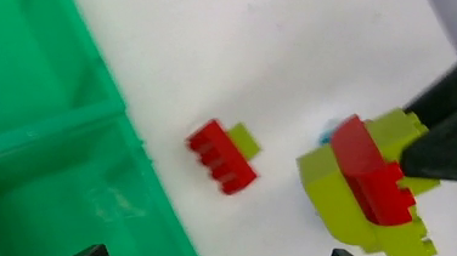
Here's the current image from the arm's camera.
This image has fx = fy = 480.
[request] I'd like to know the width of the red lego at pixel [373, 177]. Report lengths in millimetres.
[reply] 20
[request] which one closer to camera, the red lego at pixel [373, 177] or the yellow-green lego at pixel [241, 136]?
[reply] red lego
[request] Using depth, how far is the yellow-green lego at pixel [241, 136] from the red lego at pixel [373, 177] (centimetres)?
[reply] 22.0
